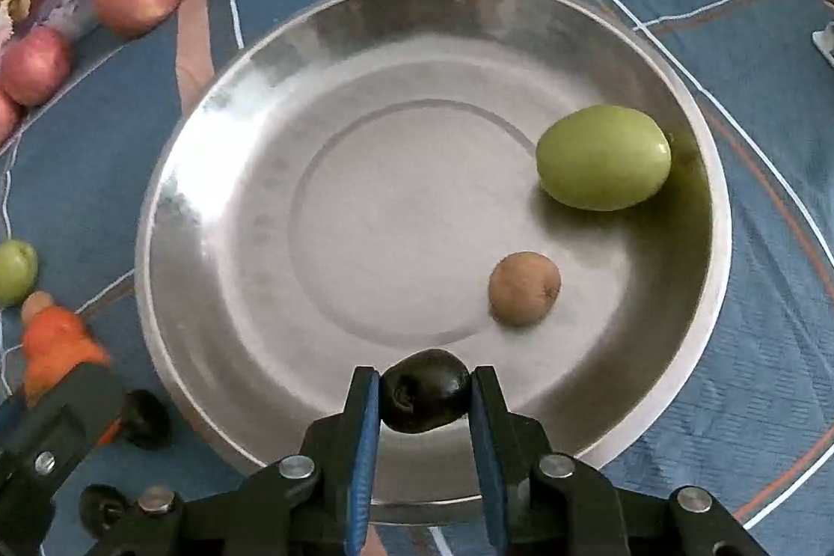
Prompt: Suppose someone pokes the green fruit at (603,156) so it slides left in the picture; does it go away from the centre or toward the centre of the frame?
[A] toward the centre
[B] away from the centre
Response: [A] toward the centre

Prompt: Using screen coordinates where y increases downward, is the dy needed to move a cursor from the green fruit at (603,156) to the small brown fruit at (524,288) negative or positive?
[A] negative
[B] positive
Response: [B] positive

